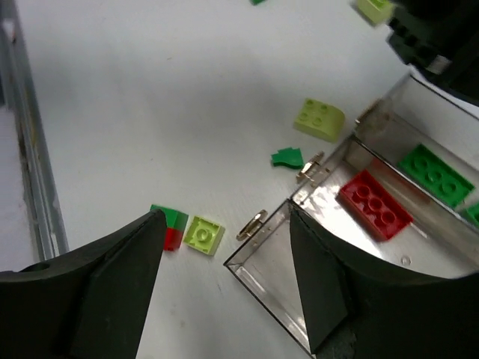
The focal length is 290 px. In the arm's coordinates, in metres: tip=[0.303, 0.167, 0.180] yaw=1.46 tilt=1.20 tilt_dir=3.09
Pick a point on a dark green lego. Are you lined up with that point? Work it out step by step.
Dark green lego: at (421, 164)
Going straight down, the gripper lands at: (255, 243)
Offset right in the picture ≈ 0.163 m
Offset up in the picture ≈ 0.075 m
Picture right, in the arm's axes = (cos(yaw), sin(yaw)) = (cos(1.46), sin(1.46)) = (0.111, 0.994)
Picture up, in the arm's axes = (-sin(yaw), cos(yaw)) = (-0.994, 0.111)
Move = offset right × picture right + offset up × picture up = 0.163 × (0.111, 0.994) + 0.075 × (-0.994, 0.111) = (-0.056, 0.170) m
Target = tip + move = (0.303, 0.167) + (-0.056, 0.170) = (0.247, 0.337) m
Length of the move = √((-0.056)² + 0.170²) = 0.179 m
Lined up (within 0.02 m)? 0.179 ≥ 0.02, so no
